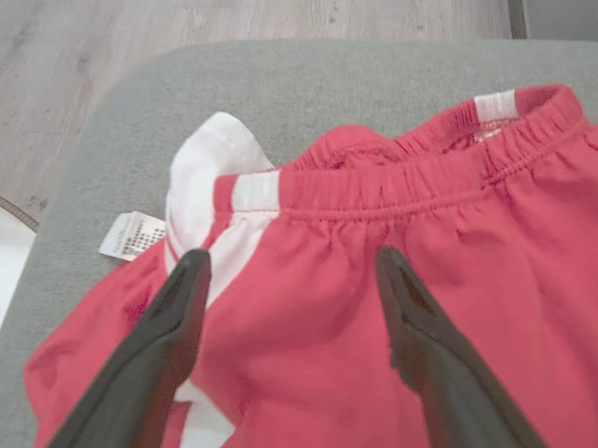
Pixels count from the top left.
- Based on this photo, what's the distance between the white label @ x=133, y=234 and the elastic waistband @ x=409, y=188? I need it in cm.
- About 15.6 cm apart.
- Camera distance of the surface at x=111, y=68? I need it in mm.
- Somewhere near 839 mm.
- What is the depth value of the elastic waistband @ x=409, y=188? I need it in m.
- It's roughly 0.193 m from the lens.
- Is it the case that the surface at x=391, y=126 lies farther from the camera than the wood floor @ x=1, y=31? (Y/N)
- N
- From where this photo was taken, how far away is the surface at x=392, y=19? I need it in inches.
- It's roughly 32.2 in from the lens.
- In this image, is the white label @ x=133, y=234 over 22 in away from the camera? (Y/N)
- N
